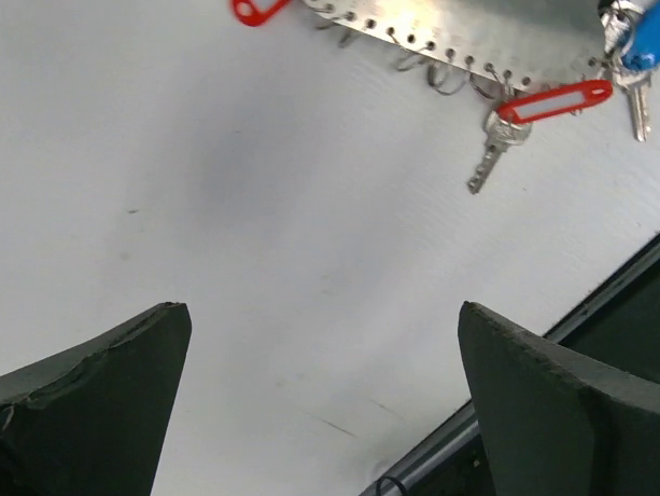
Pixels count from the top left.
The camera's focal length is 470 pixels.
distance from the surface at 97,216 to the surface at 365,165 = 6.9 inches
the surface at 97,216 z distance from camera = 11.8 inches
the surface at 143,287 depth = 12.7 inches
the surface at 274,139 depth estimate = 10.4 inches
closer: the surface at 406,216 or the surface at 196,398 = The surface at 406,216
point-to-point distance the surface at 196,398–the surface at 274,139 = 8.9 inches
